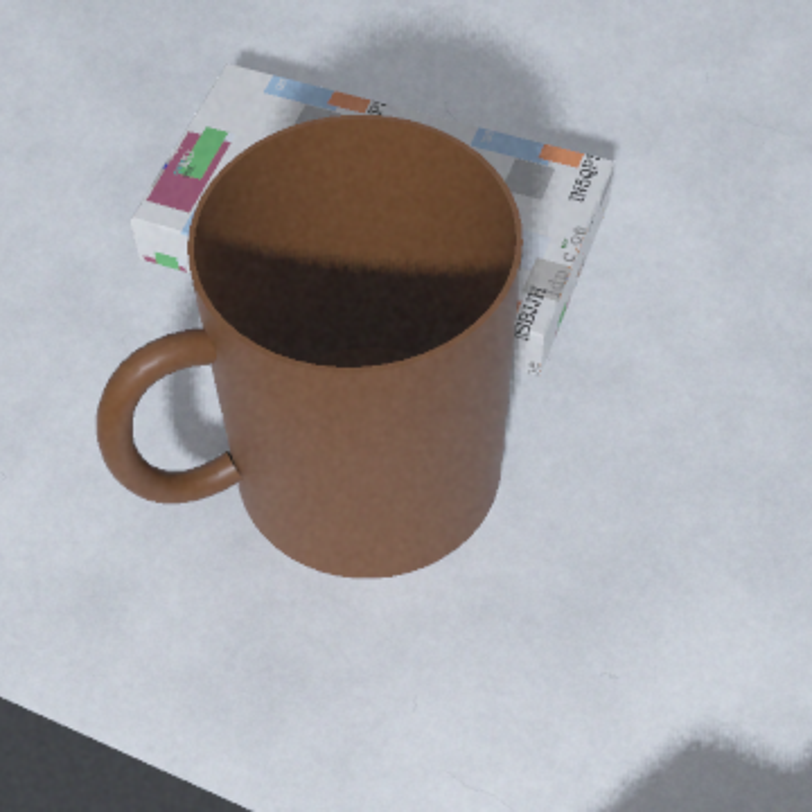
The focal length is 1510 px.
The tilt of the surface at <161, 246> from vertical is 0 deg.
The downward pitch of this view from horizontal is 56 deg.
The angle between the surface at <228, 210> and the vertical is 0 deg.
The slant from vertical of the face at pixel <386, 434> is 0 deg.
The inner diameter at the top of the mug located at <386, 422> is 83 mm.
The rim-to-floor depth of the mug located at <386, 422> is 105 mm.
